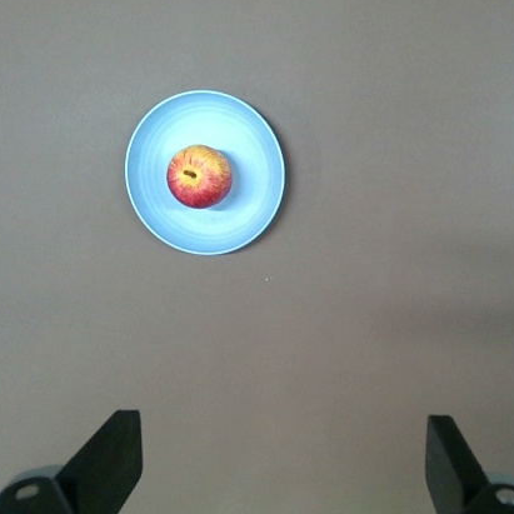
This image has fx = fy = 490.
> teleop check: sideways distance from claw to the apple, in centimeters? Round it.
left: 12
> Which direction, up or down in its own view, must the hand go to point right at the apple?
up
> Range to the apple, in centimeters? Round it.
55
